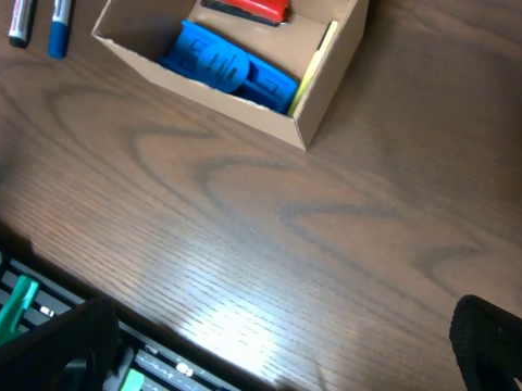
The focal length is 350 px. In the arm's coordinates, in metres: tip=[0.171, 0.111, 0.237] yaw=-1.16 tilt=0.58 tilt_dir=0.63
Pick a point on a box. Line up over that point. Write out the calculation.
Box: pixel (138, 23)
Where the gripper would land: (319, 265)
Gap right in the image ≈ -0.167 m
Gap up in the image ≈ 0.225 m
Image right, in the arm's axes = (cos(yaw), sin(yaw)) = (cos(-1.16), sin(-1.16)) = (0.399, -0.917)
Image up, in the arm's axes = (-sin(yaw), cos(yaw)) = (0.917, 0.399)
Move = gap right * image right + gap up * image up = -0.167 * (0.399, -0.917) + 0.225 * (0.917, 0.399) = (0.140, 0.243) m
New position = tip + move = (0.171, 0.111) + (0.140, 0.243) = (0.311, 0.354) m
Distance to move = sqrt(0.140^2 + 0.243^2) = 0.280 m
Lined up already (within 0.02 m)? 0.280 >= 0.02, so no
